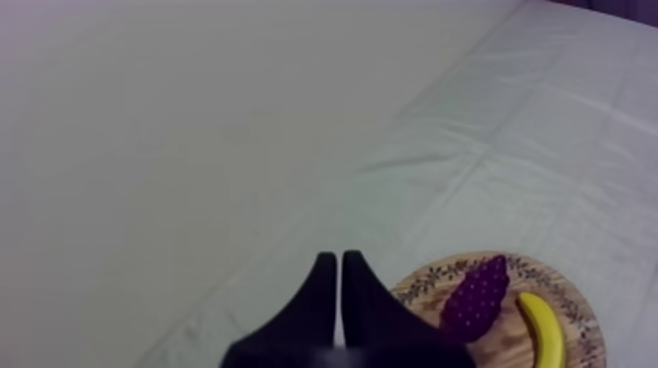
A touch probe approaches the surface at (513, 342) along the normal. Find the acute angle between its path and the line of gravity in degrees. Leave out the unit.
1

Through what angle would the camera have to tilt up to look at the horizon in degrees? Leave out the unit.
43

